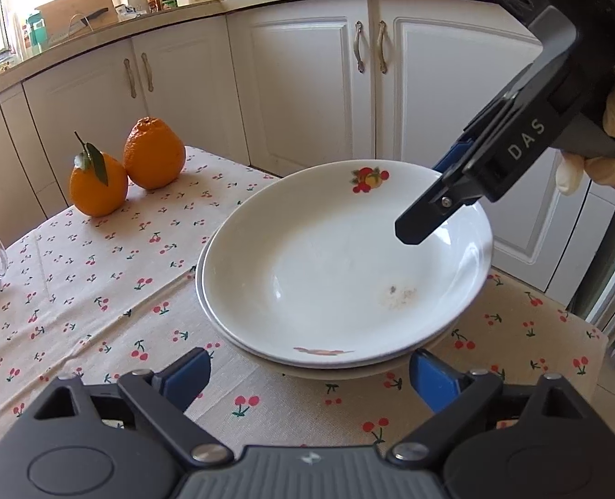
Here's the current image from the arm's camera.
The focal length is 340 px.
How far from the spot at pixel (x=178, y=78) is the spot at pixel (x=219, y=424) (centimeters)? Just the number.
118.7
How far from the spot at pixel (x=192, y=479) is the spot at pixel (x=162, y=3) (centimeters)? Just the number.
166.3
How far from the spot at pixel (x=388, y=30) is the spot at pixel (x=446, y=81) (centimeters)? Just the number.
19.3
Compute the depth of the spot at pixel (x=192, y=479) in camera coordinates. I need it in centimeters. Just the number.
4.9
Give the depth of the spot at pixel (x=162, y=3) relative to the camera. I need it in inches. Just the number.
43.6
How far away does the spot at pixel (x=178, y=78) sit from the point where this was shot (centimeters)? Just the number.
103.4
